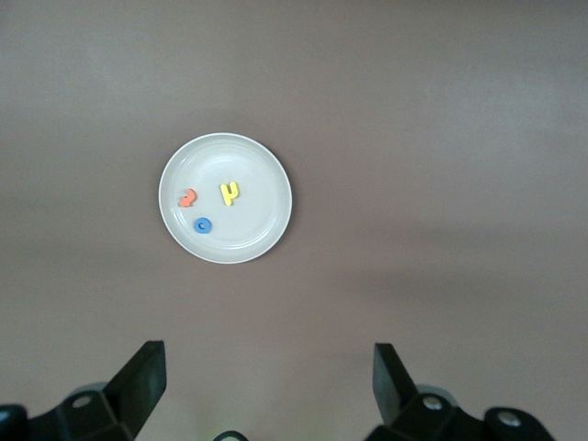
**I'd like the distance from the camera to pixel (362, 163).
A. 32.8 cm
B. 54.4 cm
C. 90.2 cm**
B. 54.4 cm

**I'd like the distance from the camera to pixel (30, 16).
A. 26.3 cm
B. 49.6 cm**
B. 49.6 cm

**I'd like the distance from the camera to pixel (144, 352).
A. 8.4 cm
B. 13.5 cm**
B. 13.5 cm

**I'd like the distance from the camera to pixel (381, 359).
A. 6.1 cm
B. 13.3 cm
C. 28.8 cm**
B. 13.3 cm

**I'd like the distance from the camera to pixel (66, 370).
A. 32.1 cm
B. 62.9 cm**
B. 62.9 cm

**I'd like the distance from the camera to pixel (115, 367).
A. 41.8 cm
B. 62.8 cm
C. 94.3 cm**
B. 62.8 cm

